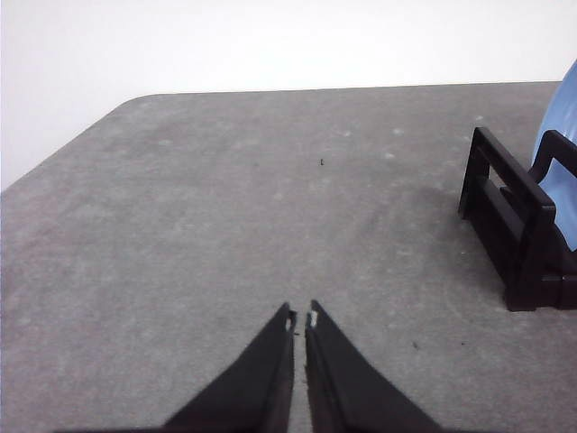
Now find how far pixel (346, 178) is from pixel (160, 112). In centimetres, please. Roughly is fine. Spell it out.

Thirty-eight centimetres.

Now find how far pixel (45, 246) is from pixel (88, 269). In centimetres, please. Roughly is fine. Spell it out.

Six centimetres.

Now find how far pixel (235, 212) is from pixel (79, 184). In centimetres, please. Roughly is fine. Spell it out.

Twenty centimetres.

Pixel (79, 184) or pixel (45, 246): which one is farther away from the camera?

Pixel (79, 184).

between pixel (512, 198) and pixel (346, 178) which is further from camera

Pixel (346, 178).

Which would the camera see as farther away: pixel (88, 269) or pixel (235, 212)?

Pixel (235, 212).

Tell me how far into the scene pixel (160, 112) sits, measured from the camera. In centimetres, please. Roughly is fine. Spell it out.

Sixty-six centimetres.

